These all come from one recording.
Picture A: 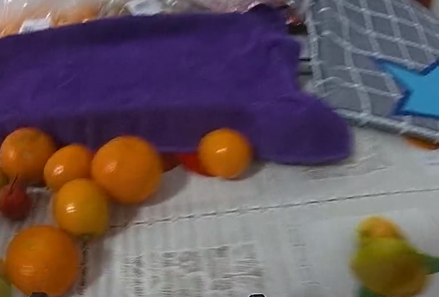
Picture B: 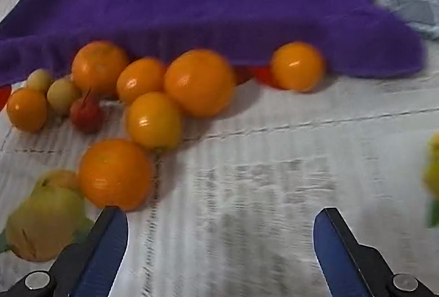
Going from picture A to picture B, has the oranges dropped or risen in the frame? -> Risen
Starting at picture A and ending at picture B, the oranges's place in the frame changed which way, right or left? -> Right
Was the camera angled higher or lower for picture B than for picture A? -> Lower
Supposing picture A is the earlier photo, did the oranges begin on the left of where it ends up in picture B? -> Yes
